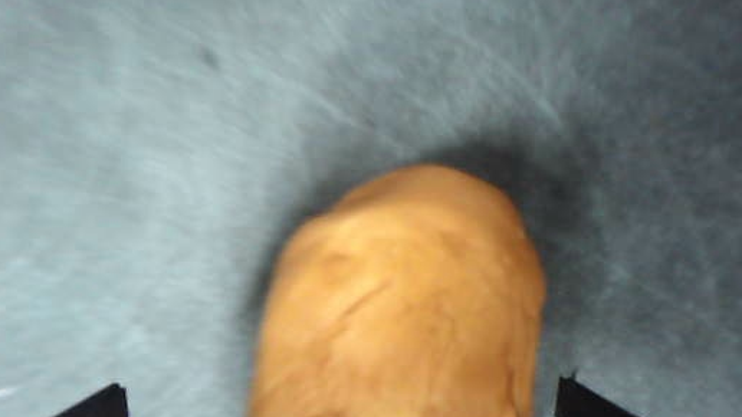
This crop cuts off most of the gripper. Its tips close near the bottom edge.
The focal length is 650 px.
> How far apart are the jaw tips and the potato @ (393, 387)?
25 mm
